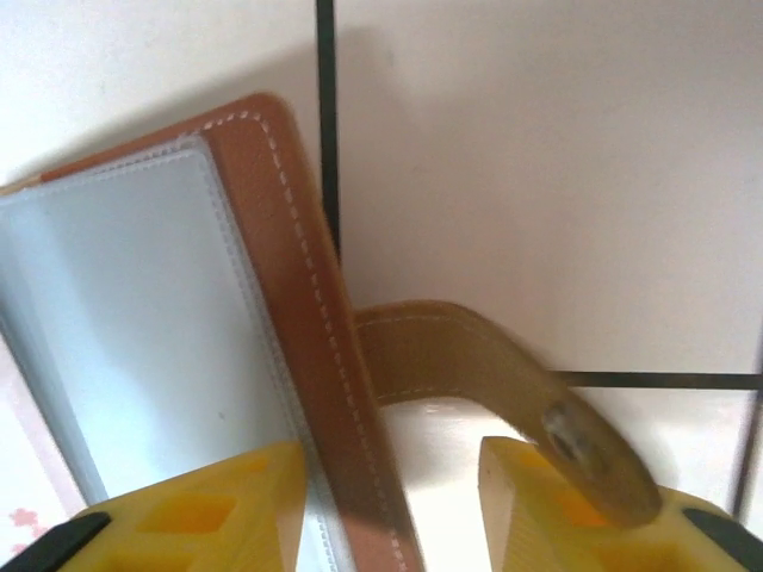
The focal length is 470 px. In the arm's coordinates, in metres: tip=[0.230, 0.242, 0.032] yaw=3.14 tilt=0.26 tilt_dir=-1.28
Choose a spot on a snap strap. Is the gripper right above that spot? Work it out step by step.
Snap strap: pixel (501, 364)
Spot straight below the gripper: (393, 450)
Offset right in the image ≈ 0.023 m
Offset up in the image ≈ 0.015 m
Image right, in the arm's axes = (cos(yaw), sin(yaw)) = (cos(3.14), sin(3.14)) = (-1.000, 0.002)
Image up, in the arm's axes = (-sin(yaw), cos(yaw)) = (-0.002, -1.000)
Move = offset right × image right + offset up × image up = 0.023 × (-1.000, 0.002) + 0.015 × (-0.002, -1.000) = (-0.023, -0.015) m
Target = tip + move = (0.230, 0.242) + (-0.023, -0.015) = (0.207, 0.227) m
Distance to move = √((-0.023)² + (-0.015)²) = 0.027 m
Lined up (within 0.02 m)? 0.027 ≥ 0.02, so no
